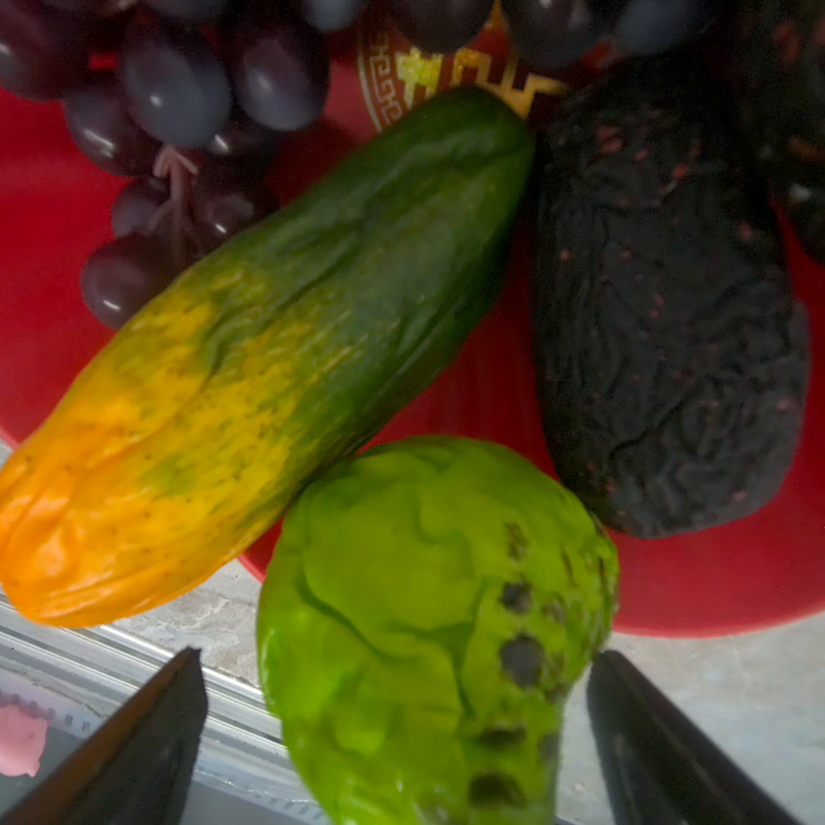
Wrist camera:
**On which side of the gripper does the long green-orange fruit seen at (x=270, y=362) appear in the picture, right or left?**
Left.

**Based on this camera view, which vertical direction (up or down) moves the gripper away from the long green-orange fruit seen at (x=270, y=362)?**
Down.

